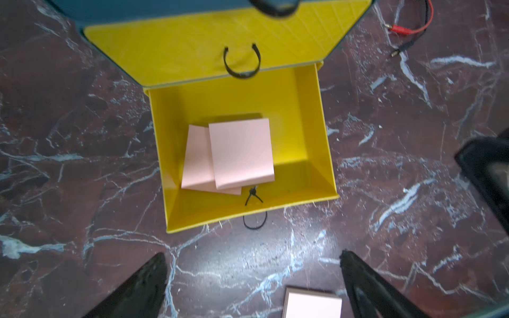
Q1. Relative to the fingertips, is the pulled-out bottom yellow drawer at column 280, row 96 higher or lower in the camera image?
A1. higher

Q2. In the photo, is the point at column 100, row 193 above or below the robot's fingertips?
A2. above

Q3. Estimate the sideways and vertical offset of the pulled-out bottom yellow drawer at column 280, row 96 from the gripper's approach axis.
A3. right 38 millimeters; up 47 millimeters

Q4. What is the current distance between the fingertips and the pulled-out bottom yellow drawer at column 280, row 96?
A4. 214 millimeters

